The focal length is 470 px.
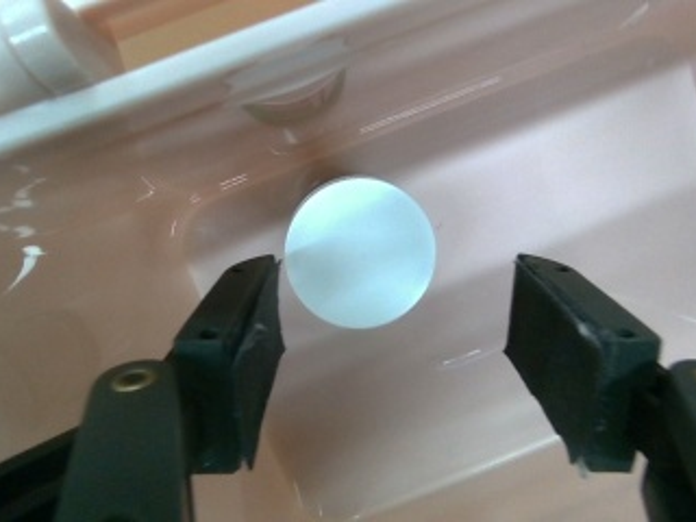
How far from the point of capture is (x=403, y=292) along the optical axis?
125 mm

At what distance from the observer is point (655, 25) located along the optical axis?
17.1cm

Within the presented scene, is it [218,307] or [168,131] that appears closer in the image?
[218,307]

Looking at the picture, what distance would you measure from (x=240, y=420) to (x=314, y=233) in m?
0.058

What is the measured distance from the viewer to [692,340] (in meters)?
0.196

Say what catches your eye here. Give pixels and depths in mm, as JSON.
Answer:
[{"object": "white round cap", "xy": [362, 255], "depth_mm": 123}]

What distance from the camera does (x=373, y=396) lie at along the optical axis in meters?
0.189

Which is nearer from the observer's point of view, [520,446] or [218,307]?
[218,307]

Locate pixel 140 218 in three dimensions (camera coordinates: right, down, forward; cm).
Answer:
(-7.4, -1.5, 16.7)

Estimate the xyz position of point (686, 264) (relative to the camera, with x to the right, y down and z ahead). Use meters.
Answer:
(0.138, 0.001, 0.190)

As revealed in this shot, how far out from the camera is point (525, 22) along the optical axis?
0.164 metres

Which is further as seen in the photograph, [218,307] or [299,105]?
[299,105]

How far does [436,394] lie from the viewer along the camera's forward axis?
0.191 meters

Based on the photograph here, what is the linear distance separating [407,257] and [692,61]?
145 millimetres

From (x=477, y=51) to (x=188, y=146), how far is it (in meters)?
0.107

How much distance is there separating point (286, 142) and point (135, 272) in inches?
2.82

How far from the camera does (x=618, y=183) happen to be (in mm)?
182

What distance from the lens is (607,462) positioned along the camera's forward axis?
0.245 feet
